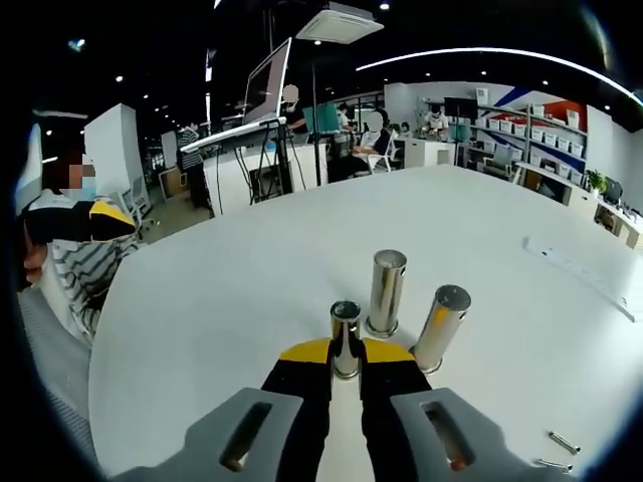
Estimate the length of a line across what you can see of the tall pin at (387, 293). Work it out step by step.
Actual size ≈ 1.9 cm
Edges: (371, 291), (400, 295)
Apparent size = √((400 - 371)² + (295 - 291)²) = 29 px
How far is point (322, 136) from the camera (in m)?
1.558
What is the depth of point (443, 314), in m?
0.088
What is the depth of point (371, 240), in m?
0.266
